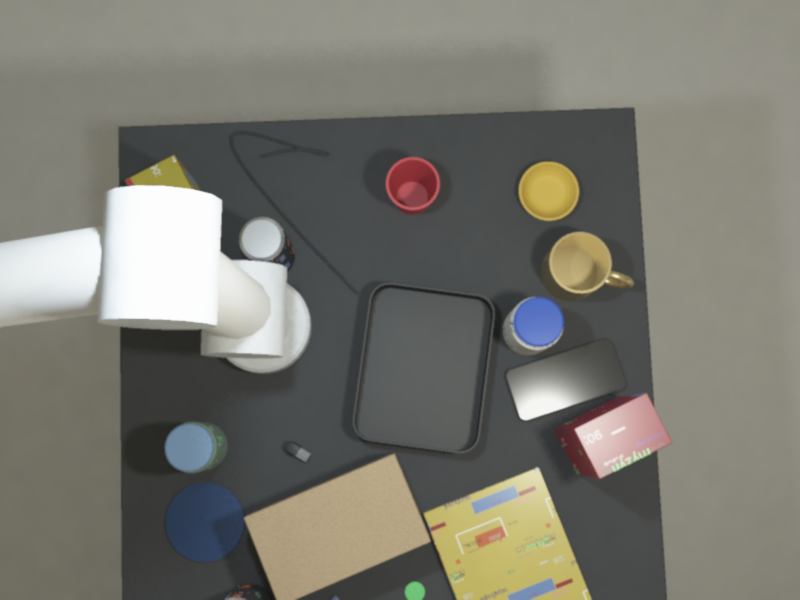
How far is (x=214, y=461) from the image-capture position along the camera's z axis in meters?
1.29

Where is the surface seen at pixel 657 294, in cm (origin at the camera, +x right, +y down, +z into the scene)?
(54.5, -1.2, 228.4)

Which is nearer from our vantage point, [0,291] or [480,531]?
[0,291]

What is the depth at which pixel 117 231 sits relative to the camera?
31.92 inches

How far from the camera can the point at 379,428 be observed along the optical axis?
136.1 cm

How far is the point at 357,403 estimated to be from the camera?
1.35 m

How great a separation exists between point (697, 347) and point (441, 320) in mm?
1064

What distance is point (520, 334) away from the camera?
1.26 metres

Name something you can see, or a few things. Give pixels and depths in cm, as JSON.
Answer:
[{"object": "phone", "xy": [565, 379], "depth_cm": 136.3}, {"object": "cup", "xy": [412, 185], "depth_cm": 139.8}]

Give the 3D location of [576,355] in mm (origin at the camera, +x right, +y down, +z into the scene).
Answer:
(224, 70, 1367)

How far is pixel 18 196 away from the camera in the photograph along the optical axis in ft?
7.58

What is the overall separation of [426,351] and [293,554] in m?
0.30

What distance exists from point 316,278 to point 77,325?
106.2 cm

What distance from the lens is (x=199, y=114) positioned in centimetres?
233.2

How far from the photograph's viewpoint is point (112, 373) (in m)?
2.27

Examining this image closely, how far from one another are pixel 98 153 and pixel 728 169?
135.5cm

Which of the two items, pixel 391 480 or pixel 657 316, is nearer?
pixel 391 480

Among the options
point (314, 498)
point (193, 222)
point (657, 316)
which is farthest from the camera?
point (657, 316)
